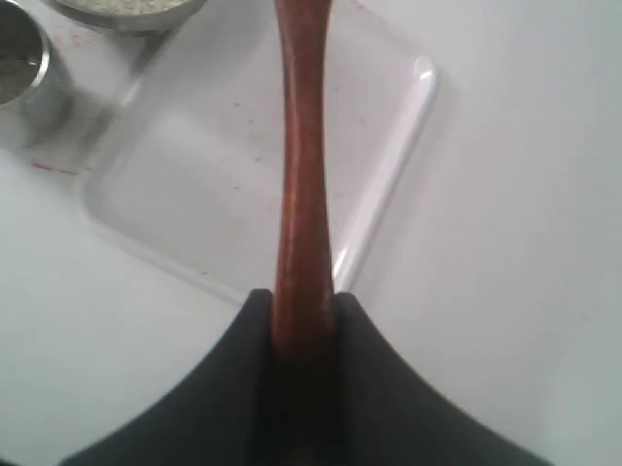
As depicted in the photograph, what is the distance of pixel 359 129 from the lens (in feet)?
1.280

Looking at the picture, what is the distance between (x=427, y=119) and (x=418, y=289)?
144mm

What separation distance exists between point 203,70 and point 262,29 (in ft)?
0.202

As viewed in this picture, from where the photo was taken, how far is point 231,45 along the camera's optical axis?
1.251 feet

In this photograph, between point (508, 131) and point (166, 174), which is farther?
point (508, 131)

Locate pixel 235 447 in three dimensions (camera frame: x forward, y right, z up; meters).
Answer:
(0.068, -0.010, -0.033)

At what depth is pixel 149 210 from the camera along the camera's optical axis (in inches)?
13.37

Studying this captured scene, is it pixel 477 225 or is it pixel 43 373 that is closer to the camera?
pixel 43 373

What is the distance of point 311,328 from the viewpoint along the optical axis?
9.9 centimetres

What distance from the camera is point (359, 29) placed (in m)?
0.412

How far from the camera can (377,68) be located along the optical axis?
408mm

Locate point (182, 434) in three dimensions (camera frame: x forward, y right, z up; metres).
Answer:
(0.066, -0.017, -0.031)

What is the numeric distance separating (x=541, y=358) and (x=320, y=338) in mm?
343

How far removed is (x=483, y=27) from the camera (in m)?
0.444

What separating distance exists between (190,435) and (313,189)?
5.3 centimetres

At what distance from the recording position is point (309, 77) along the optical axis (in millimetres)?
103

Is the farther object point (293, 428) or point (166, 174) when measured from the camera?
point (166, 174)
